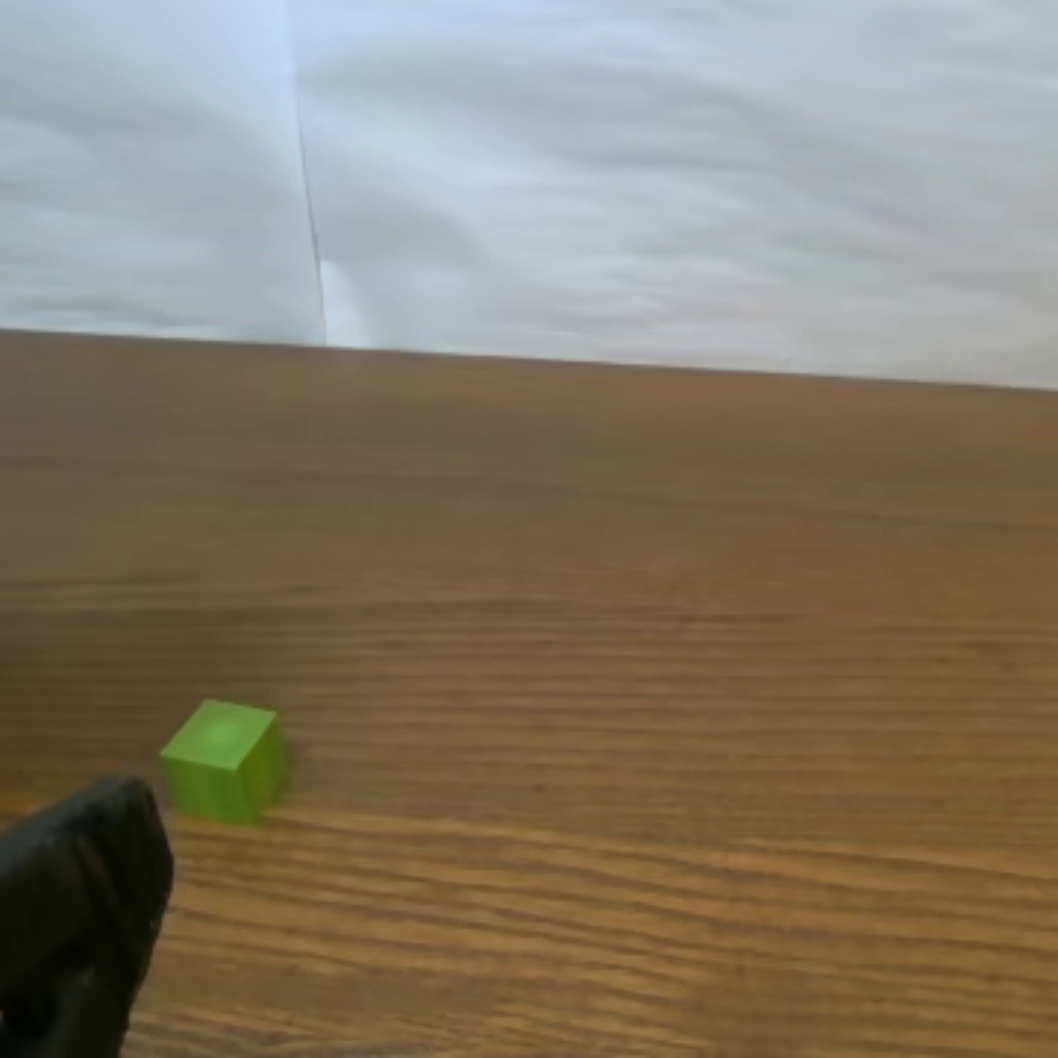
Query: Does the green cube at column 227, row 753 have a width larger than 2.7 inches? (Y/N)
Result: N
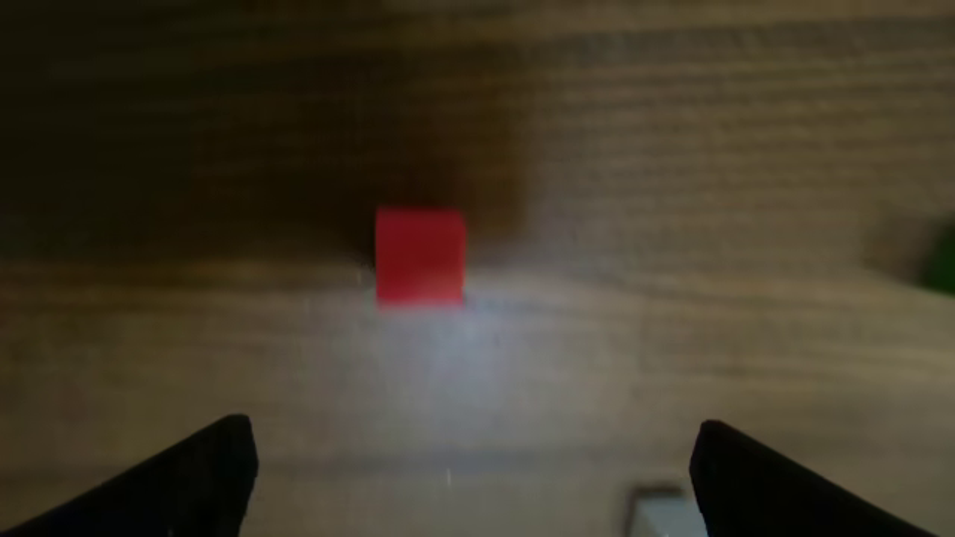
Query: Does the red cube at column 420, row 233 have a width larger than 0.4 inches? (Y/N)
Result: Y
